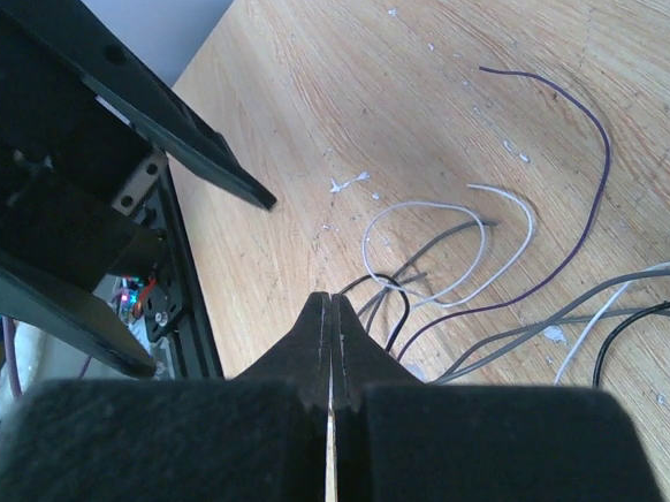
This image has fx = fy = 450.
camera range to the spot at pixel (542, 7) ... 29.3 centimeters.
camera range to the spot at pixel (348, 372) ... 8.2 centimeters.
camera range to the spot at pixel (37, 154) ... 18.7 centimeters.
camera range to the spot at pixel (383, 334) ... 30.7 centimeters.
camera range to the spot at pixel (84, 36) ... 17.0 centimeters.
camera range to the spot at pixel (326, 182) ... 38.8 centimeters.
